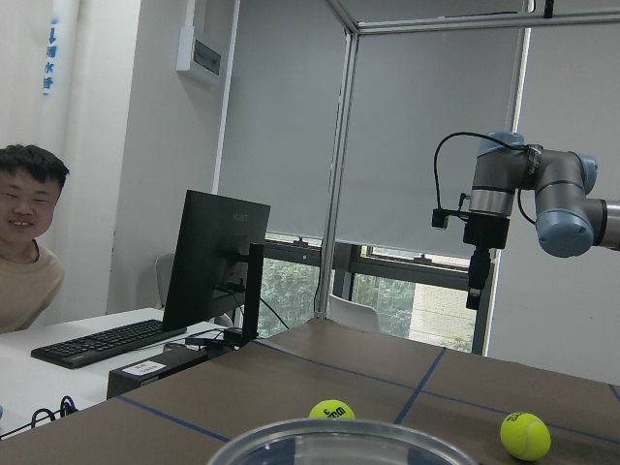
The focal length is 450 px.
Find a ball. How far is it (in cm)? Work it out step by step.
Location: (524, 433)
Edge pixels: (500, 436), (549, 436)
Apparent size = 549 - 500 = 49 px
True size: about 6.8 cm
Distance = focal length * true size / apparent size = 450 * 6.8 / 49 = 62.4 cm
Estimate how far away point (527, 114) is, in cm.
224.1
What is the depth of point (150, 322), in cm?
145.7
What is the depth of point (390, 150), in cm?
252.4
